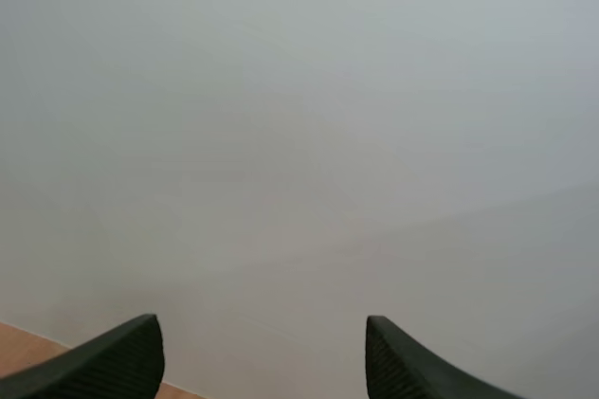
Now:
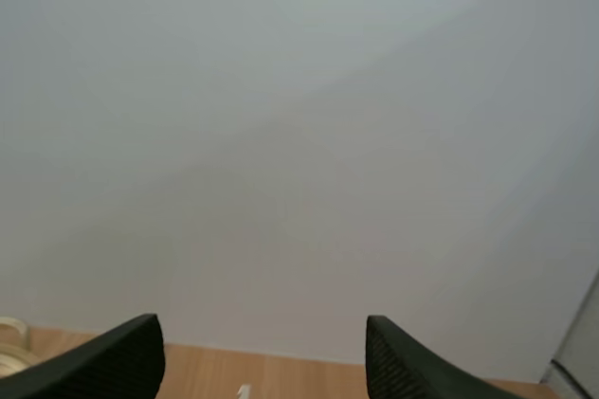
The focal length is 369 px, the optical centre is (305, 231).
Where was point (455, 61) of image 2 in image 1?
[469, 247]
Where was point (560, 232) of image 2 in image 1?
[541, 394]
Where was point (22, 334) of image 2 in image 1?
hidden
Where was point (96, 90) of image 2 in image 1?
[153, 204]
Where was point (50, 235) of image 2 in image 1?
[99, 292]
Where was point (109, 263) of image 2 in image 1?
hidden
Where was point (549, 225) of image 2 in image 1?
[531, 386]
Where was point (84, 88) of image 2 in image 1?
[144, 201]
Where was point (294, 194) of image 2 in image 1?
[303, 313]
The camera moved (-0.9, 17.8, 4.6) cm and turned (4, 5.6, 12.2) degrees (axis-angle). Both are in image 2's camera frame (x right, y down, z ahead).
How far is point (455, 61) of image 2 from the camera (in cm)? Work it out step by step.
Match in image 1: (469, 247)
Lens distortion: small
With the camera's turn undone = (469, 247) rotated by (-4, -5.6, -12.2) degrees = (430, 242)
Disparity in y = 242 - 61 = 181 px
Pixels from centre = 242 - 231 = 11 px
Depth = (focal length * move down - pixels from centre * move ahead) / disparity = (369 * 17.8 - 11 * 4.6) / 181 = (6568.2 - 50.6) / 181 = 6517.6 / 181 = 36.0 cm
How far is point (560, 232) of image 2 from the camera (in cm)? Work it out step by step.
Match in image 1: (541, 394)
Lens distortion: small
With the camera's turn undone = (541, 394) rotated by (-4, -5.6, -12.2) degrees = (529, 366)
Disparity in y = 366 - 232 = 134 px
Pixels from centre = 366 - 231 = 135 px
Depth = (focal length * move down - pixels from centre * move ahead) / disparity = (369 * 17.8 - 135 * 4.6) / 134 = (6568.2 - 621) / 134 = 5947.2 / 134 = 44.4 cm
